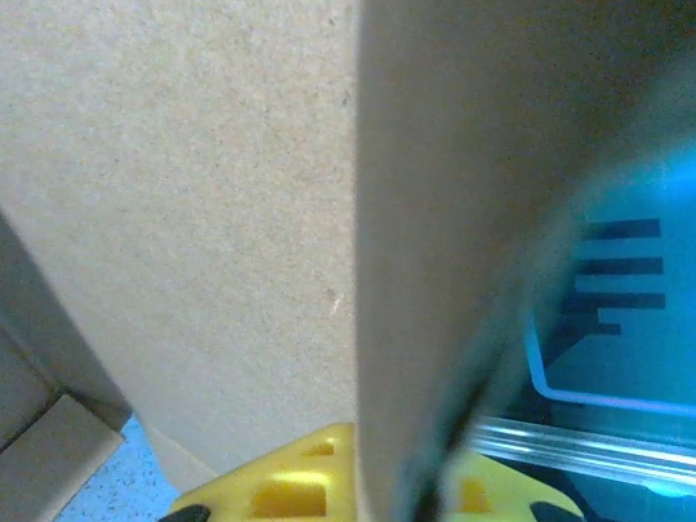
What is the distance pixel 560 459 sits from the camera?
0.65m

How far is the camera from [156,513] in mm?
363

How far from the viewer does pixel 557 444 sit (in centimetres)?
65.8

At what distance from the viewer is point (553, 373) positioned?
2.050 ft

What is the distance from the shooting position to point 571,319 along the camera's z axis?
571 mm

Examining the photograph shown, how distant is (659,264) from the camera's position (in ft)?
1.60

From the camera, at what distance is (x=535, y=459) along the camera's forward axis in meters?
0.66

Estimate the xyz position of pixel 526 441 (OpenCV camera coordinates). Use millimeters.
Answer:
(244, 246, 680)

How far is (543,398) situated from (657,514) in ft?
0.57

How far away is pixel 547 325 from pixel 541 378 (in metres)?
0.09

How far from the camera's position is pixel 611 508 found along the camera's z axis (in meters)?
0.58

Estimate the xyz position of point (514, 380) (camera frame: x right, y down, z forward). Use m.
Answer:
(0.222, 0.159, 0.664)

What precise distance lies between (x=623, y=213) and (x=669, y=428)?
11.26 inches

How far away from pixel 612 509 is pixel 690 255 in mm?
320

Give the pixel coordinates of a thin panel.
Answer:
[204, 177]
